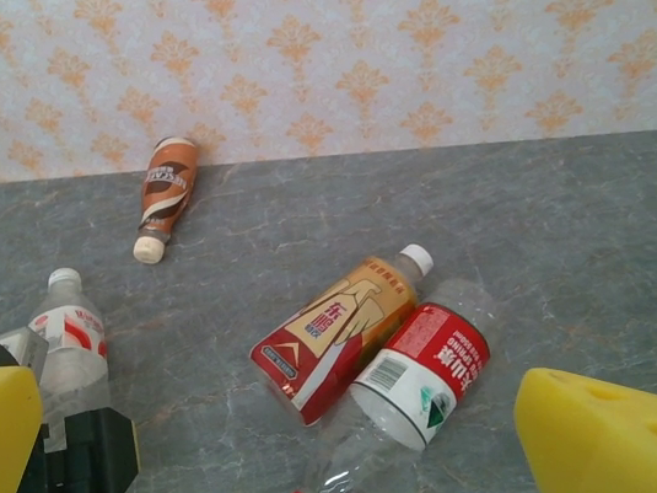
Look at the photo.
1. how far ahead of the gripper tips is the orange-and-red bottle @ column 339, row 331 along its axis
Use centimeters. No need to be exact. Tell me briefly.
23 cm more.
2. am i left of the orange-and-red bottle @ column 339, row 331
Yes
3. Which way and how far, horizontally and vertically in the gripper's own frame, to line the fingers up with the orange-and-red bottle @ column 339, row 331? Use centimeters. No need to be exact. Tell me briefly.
It's 5 cm to the right and 18 cm down.
